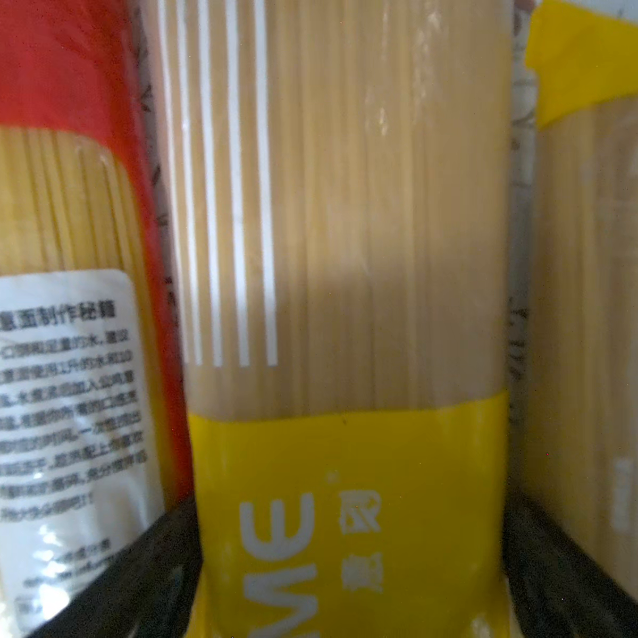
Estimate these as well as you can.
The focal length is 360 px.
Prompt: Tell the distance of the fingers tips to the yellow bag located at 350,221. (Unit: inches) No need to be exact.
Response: About 3 in

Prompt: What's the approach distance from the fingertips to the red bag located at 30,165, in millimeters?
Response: About 20 mm

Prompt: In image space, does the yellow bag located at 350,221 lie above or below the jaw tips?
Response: Above

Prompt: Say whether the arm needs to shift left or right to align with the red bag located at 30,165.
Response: Left

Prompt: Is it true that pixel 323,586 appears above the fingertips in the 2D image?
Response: No

